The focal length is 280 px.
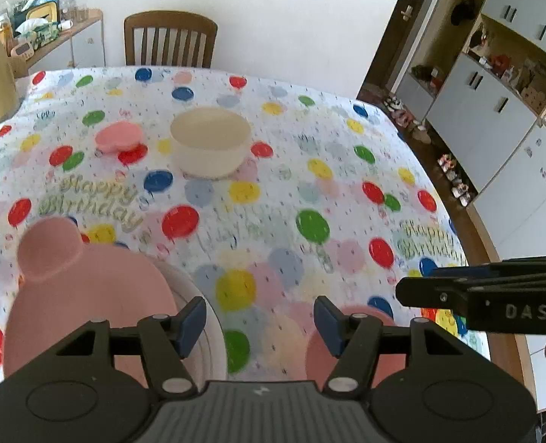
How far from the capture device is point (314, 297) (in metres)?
0.308

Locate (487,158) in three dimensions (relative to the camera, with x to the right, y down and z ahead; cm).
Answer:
(162.3, -49.3, 165.0)

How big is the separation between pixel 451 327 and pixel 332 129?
16.41 inches

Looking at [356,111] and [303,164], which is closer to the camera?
[303,164]

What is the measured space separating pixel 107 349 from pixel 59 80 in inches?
28.06

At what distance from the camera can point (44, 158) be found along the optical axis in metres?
0.332

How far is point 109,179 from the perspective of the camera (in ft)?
1.109

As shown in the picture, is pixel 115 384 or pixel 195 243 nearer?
pixel 115 384

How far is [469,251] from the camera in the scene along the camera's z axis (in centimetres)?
159.7

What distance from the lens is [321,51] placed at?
1152 millimetres

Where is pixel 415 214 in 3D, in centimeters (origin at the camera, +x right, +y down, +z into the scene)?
(24.4, -1.4, 44.2)

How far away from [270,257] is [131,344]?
0.808ft

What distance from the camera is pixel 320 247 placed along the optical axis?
35.2cm

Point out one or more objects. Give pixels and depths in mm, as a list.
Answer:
- balloon-patterned tablecloth [264,195]: 383 mm

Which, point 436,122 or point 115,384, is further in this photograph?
point 436,122

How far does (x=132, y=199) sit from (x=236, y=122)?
0.182 m

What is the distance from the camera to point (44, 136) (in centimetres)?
35.8

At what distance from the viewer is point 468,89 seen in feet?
5.740
